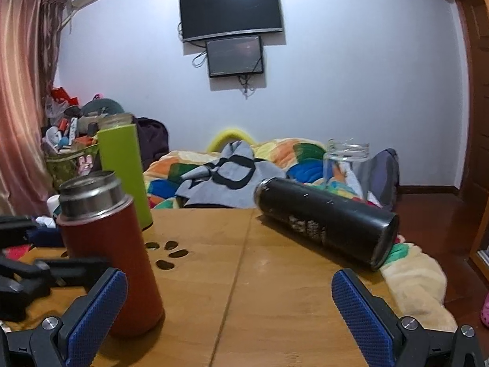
By my estimate, the black bottle at x=326, y=223 is ten inches from the camera.
